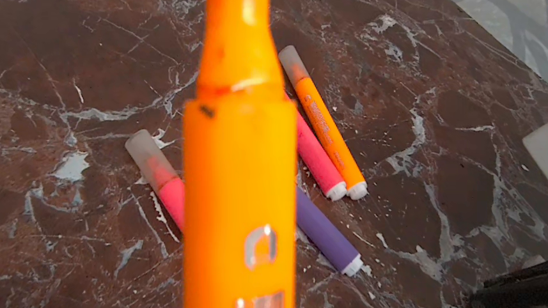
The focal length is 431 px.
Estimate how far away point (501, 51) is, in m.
0.545
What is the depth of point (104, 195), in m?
0.233
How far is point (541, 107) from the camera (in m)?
0.486
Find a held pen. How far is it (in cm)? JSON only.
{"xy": [239, 216], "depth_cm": 5.3}
